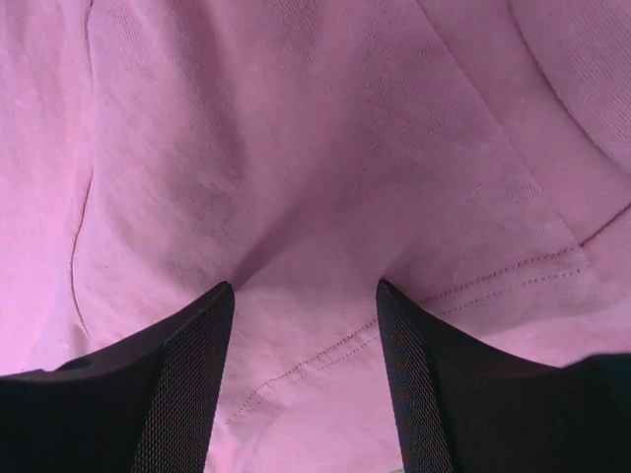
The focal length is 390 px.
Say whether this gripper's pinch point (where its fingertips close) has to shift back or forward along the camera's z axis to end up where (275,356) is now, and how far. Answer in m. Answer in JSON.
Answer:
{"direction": "forward", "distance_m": 0.025}

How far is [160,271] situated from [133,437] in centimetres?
9.8

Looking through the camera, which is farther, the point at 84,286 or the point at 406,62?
the point at 84,286

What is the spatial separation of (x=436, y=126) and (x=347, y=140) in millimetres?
26

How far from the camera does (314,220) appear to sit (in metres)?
0.137

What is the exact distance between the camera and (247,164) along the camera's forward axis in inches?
5.14

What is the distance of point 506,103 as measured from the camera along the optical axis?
10.6 centimetres

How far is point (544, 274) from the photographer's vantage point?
130mm

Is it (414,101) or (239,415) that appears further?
(239,415)

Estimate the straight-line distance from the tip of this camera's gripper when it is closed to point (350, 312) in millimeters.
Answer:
22

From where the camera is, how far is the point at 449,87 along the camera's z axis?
10.5cm

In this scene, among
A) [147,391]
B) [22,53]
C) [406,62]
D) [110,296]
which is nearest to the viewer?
[147,391]

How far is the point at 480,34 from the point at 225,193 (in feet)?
0.301

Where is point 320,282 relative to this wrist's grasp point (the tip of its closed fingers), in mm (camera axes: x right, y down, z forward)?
(7, -3, 0)

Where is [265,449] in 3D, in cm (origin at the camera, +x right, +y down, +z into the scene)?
(-3.1, 12.6, 22.9)

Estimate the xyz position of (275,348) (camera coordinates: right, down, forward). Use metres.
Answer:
(-0.019, 0.049, 0.171)

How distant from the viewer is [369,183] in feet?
0.412

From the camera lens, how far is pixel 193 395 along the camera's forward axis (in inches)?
3.98

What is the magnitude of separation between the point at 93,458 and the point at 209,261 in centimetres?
9.6

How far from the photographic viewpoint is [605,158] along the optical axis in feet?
0.354

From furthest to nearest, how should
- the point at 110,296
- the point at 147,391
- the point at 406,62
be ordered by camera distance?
the point at 110,296
the point at 406,62
the point at 147,391

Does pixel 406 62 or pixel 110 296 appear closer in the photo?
pixel 406 62

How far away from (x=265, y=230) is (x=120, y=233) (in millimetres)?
60

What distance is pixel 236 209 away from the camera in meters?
0.140

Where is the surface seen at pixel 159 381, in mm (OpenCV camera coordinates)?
(-33, 30, 81)

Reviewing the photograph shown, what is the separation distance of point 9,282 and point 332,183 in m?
0.187

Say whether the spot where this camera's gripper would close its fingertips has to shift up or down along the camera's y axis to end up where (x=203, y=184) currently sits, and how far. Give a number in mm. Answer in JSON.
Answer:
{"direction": "up", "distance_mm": 39}
